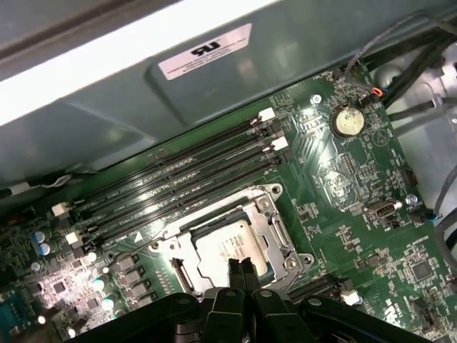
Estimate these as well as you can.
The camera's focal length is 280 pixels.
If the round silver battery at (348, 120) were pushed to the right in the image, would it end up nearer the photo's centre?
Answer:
no
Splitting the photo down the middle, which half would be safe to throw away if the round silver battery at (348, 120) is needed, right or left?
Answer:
left
